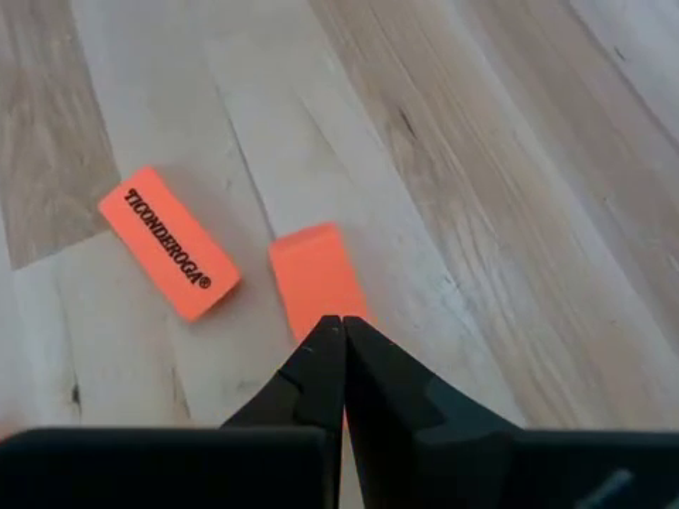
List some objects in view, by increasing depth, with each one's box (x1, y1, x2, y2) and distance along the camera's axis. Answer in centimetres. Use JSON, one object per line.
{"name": "orange eraser", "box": [269, 222, 369, 342], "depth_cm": 13.1}
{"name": "orange eraser", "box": [100, 167, 239, 321], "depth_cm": 13.8}

